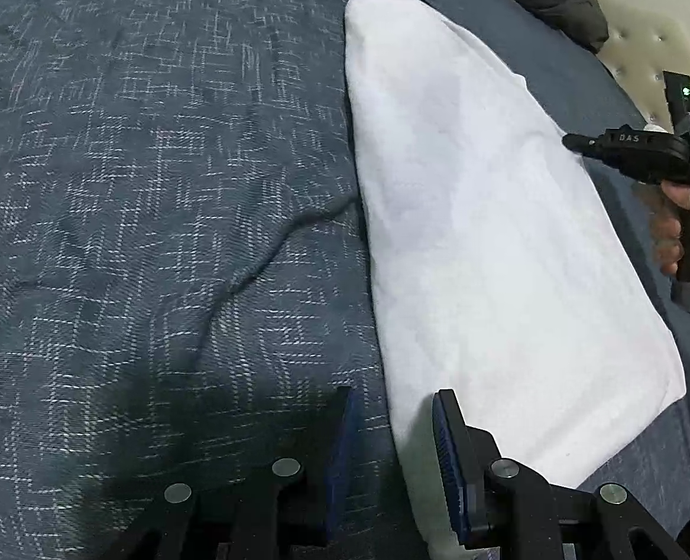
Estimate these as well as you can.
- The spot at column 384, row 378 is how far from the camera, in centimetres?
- 14.2 centimetres
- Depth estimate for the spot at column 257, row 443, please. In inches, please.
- 4.4 inches
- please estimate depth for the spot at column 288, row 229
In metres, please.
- 0.155 metres
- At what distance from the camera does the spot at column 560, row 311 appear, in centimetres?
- 17.3 centimetres
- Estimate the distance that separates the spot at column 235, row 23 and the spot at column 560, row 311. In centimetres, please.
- 27.6 centimetres
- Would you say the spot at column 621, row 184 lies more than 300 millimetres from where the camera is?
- yes
